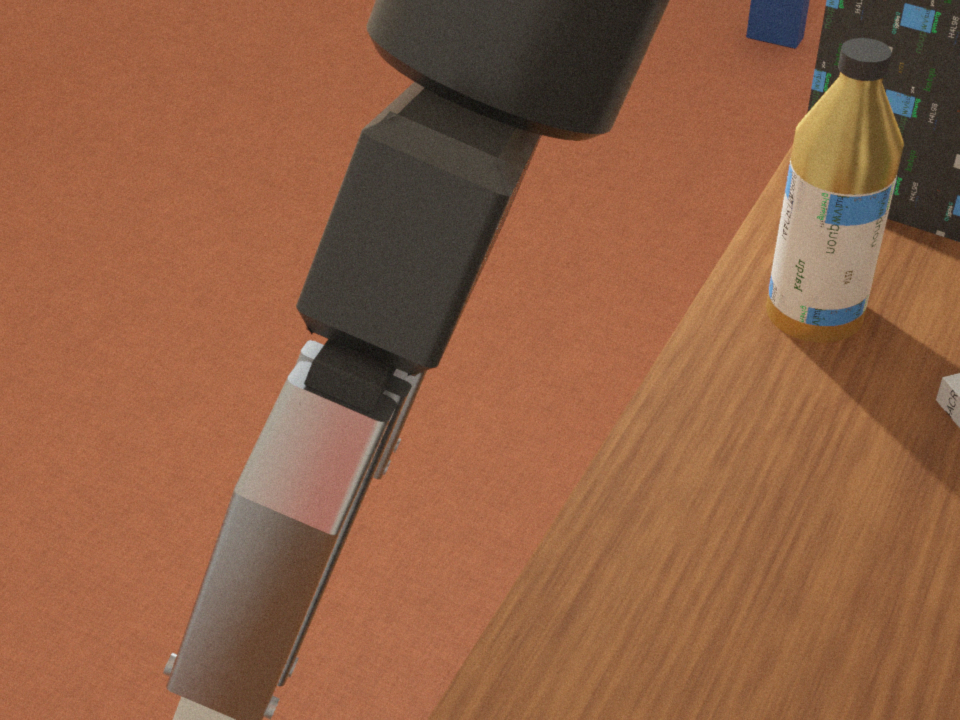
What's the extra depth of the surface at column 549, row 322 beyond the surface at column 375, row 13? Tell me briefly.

It's 199.3 cm farther away.

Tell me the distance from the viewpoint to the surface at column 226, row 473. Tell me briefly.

The surface at column 226, row 473 sits about 201.9 cm away.

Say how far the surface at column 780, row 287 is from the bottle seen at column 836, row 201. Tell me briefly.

Approximately 8.9 cm.

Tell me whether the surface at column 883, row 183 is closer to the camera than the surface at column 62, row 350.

yes

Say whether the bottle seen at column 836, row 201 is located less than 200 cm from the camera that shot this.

yes

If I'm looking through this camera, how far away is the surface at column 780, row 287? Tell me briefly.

Roughly 94.7 cm.

